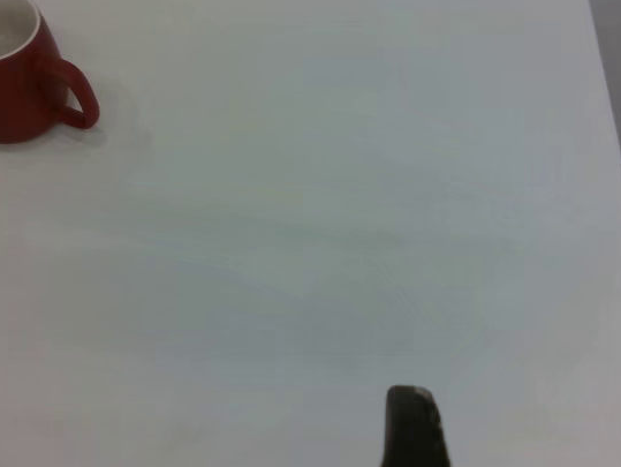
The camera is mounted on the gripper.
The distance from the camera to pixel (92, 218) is 51.4 centimetres.
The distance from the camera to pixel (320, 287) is 50.3 centimetres.
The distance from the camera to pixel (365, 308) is 49.8 centimetres.
